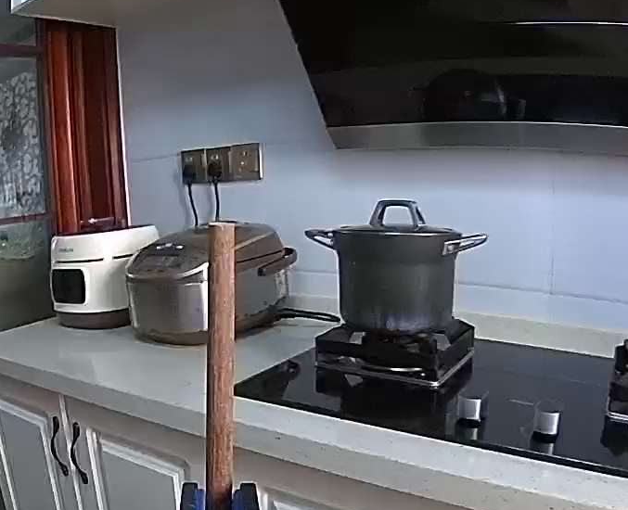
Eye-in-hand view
Operator: Can you tell how far the spot at pixel (x=326, y=399) is from the camera (meters)? Roughly is fine.
Robot: Around 0.77 m
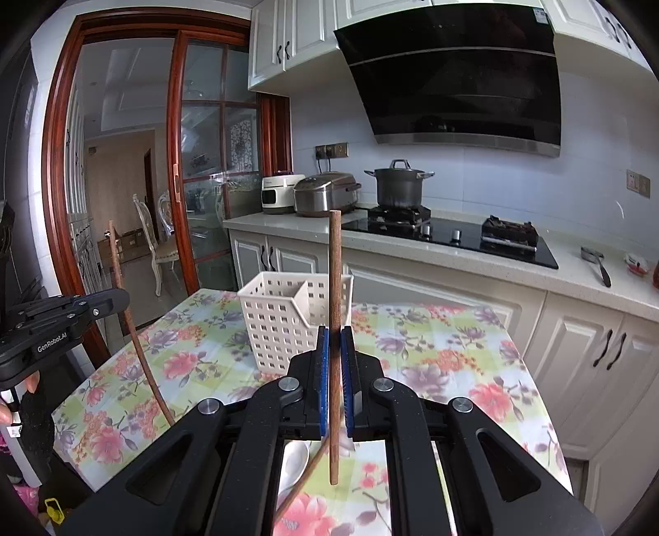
Operator: Can you tell how far the spot at pixel (x=216, y=199) is from the camera (meters)? Roughly is fine.
Robot: Around 1.46 m
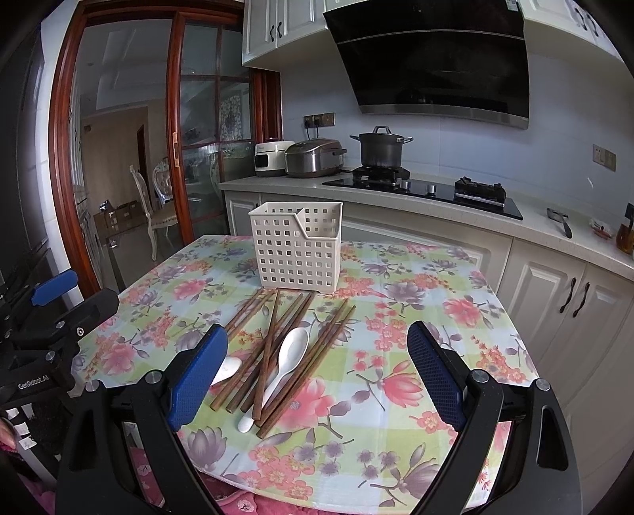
Operator: Can you tell how far the spot at pixel (x=228, y=231) is from the camera (meters)? Roughly is fine.
Robot: Around 1.73 m
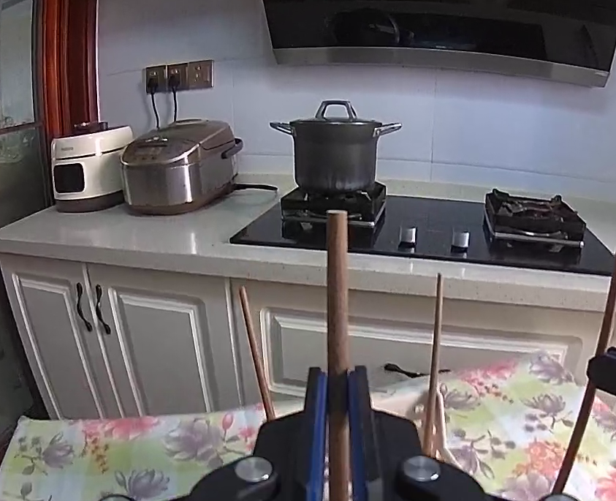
Operator: Can you tell how far the spot at pixel (x=222, y=96) is from the camera (meters)? Roughly is fine.
Robot: Around 1.33 m
